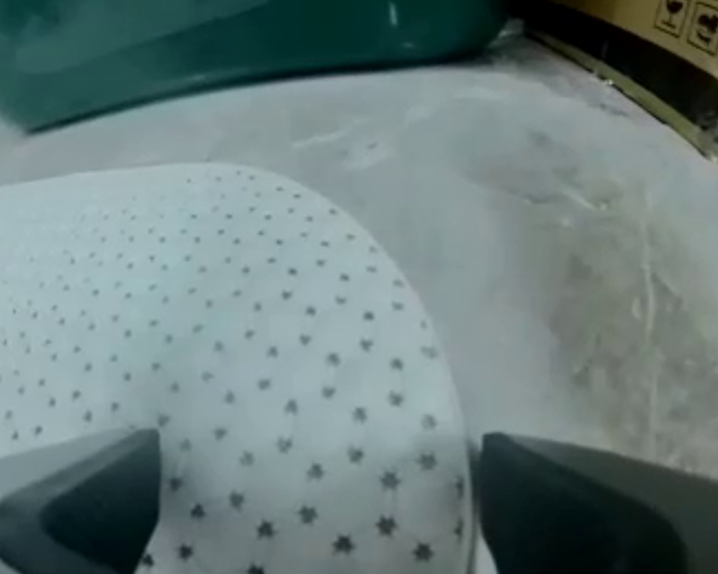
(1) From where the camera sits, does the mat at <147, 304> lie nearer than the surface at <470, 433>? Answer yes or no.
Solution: No
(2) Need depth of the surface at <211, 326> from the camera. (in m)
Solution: 0.135 m
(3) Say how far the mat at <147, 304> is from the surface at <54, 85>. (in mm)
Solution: 406 mm
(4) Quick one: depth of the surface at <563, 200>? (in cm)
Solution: 19.0 cm
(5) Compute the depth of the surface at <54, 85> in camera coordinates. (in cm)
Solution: 27.7 cm
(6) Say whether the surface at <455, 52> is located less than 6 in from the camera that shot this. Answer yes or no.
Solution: No
